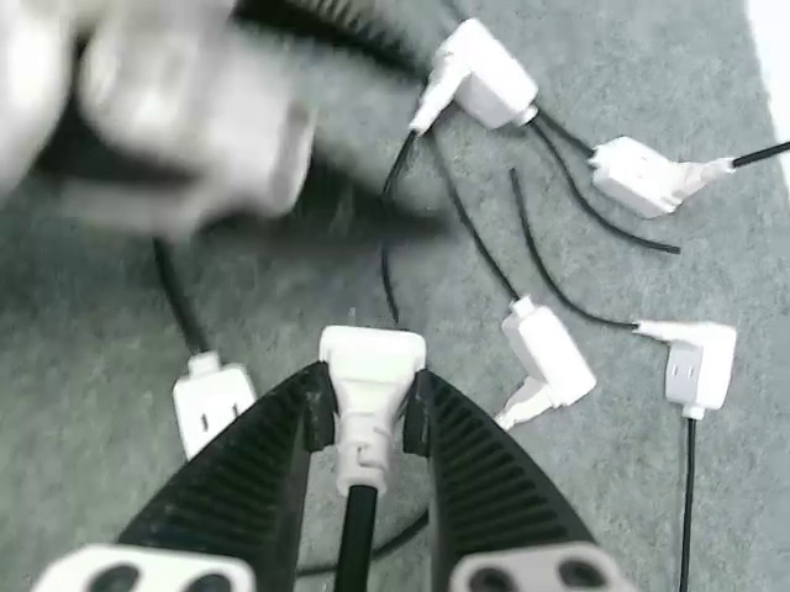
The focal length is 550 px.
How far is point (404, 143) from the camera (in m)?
0.27
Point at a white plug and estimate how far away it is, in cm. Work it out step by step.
Pixel: (700, 345)
Opposite edges: (683, 415), (685, 323)
Apparent size = √((685 - 683)² + (415 - 323)²) = 92 px
True size ≈ 5.5 cm
Depth = focal length × true size / apparent size = 550 × 5.5 / 92 = 32.9 cm
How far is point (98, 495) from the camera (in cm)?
21.3
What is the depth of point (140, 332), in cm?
22.3
